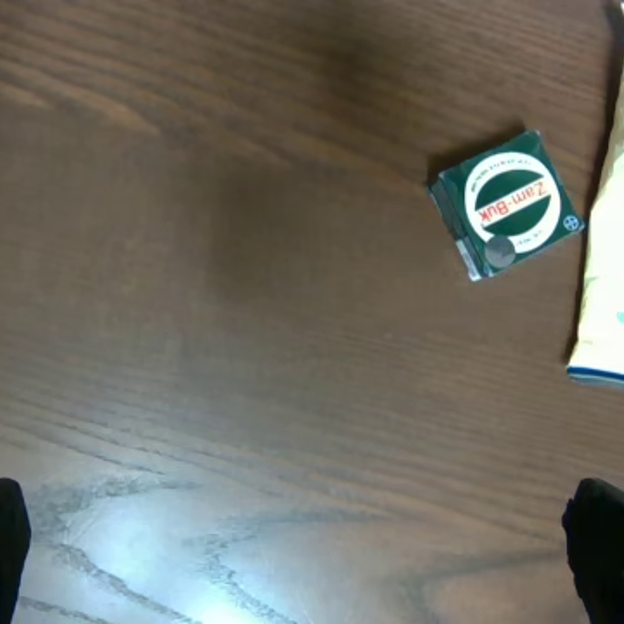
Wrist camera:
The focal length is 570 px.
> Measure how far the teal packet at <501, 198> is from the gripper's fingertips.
About 25.7 centimeters.
